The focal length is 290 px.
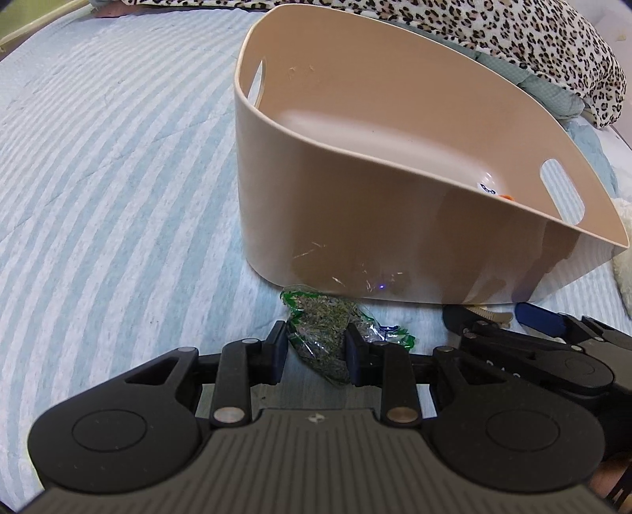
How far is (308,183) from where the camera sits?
0.088 meters

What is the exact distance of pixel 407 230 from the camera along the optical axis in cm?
10.3

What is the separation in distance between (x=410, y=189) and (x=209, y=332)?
0.126 m

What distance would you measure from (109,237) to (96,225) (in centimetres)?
1.7

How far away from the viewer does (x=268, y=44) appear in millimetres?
153

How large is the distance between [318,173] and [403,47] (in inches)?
8.26

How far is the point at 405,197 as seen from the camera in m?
0.087

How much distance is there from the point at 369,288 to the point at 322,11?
0.210m

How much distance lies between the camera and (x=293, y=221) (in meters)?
0.108

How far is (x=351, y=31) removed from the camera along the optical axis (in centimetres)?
18.8

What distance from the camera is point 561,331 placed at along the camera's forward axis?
6.07 inches

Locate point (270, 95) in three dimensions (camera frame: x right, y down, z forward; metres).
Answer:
(-0.036, -0.129, 0.207)

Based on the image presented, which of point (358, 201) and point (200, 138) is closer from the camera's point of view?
point (358, 201)

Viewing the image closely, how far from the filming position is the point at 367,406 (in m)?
0.148

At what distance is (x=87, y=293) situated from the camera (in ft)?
0.462

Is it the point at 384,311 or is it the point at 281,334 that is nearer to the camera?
the point at 281,334

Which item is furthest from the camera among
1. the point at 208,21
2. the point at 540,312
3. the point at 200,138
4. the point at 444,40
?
the point at 444,40

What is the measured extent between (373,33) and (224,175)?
0.562ft

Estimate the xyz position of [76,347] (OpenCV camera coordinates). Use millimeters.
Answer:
(-140, 52, 124)

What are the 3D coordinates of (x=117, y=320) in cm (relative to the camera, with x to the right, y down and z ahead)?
(-11.5, 3.6, 13.9)

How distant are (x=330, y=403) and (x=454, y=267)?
95 mm

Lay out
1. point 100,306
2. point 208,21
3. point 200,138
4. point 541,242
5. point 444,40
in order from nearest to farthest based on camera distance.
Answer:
1. point 541,242
2. point 100,306
3. point 200,138
4. point 208,21
5. point 444,40
